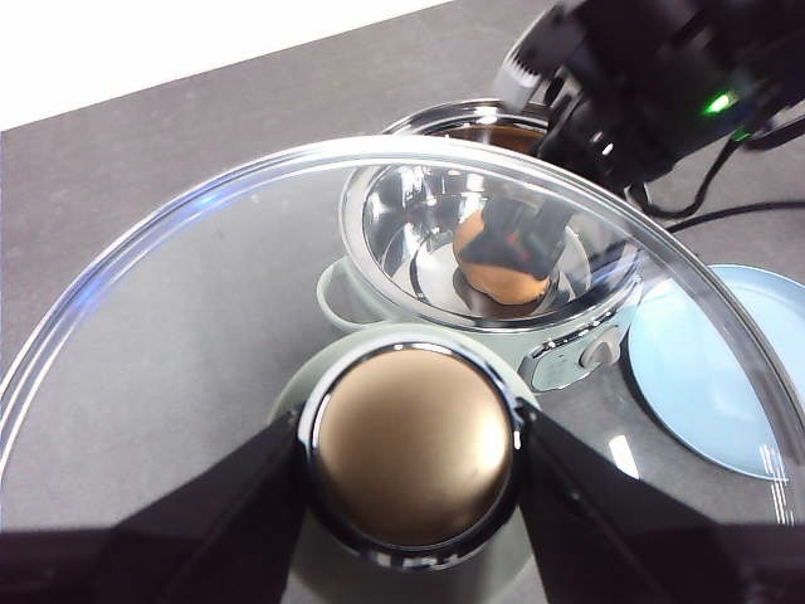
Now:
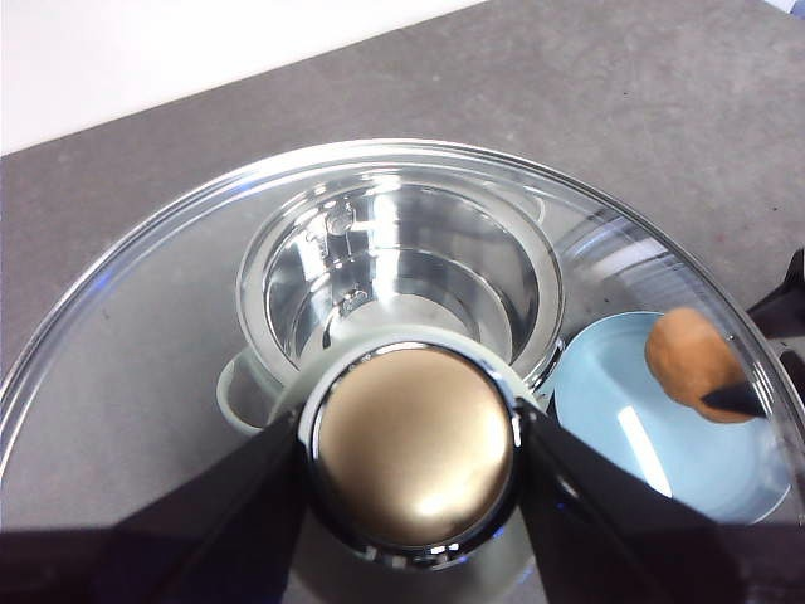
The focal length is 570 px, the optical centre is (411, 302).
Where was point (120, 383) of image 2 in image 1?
[229, 290]
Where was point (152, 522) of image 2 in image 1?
on the gripper
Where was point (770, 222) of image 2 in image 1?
out of view
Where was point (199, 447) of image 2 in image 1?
[293, 351]
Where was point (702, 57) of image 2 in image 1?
out of view
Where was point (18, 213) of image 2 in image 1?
[150, 140]
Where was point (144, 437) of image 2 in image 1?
[247, 337]
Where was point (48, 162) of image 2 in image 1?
[177, 98]
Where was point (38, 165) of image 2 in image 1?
[169, 100]
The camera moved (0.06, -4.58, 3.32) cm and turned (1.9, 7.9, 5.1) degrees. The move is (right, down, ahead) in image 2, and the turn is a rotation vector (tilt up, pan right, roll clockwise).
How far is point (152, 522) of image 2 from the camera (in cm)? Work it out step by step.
Same point in image 1: it moves with the camera, so can't triangulate
Estimated depth ≈ 8.0 cm
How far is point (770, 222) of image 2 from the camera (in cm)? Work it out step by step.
Same point in image 1: out of view, so can't triangulate
Estimated depth ≈ 63.4 cm
